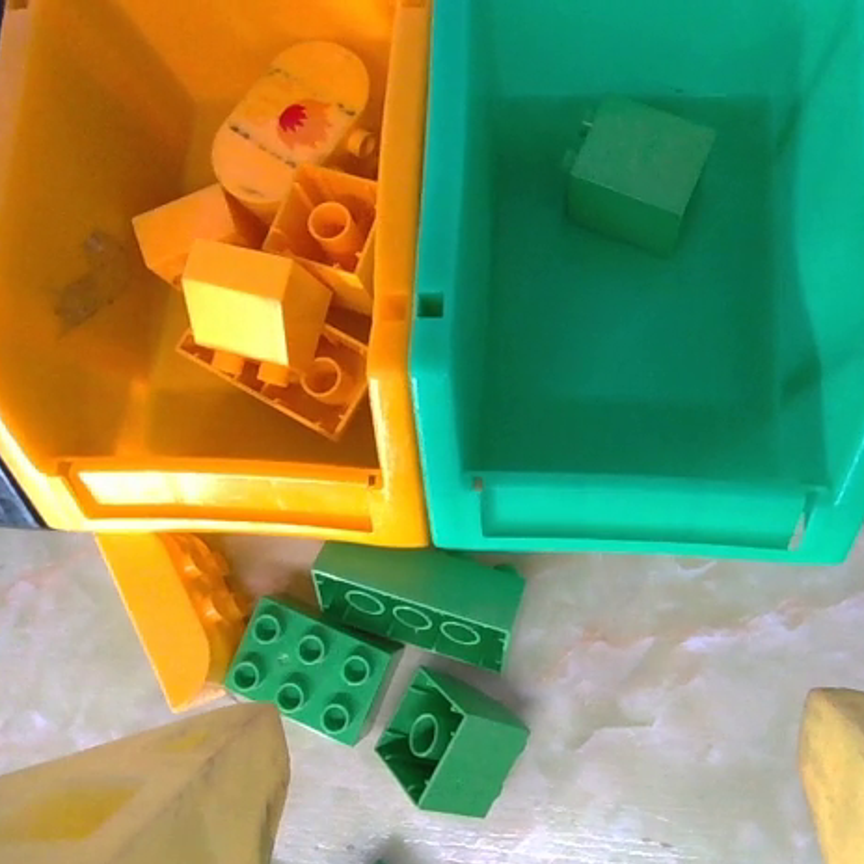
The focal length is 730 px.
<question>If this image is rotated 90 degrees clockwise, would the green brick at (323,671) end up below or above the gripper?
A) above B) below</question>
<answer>A)</answer>
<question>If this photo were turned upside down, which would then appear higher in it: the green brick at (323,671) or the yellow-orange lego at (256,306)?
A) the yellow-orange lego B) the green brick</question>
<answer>B)</answer>
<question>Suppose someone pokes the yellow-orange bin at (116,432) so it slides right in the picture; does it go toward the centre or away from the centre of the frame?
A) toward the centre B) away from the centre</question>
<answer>A)</answer>
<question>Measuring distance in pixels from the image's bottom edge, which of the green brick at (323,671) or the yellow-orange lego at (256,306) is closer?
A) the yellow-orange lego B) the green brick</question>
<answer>B)</answer>
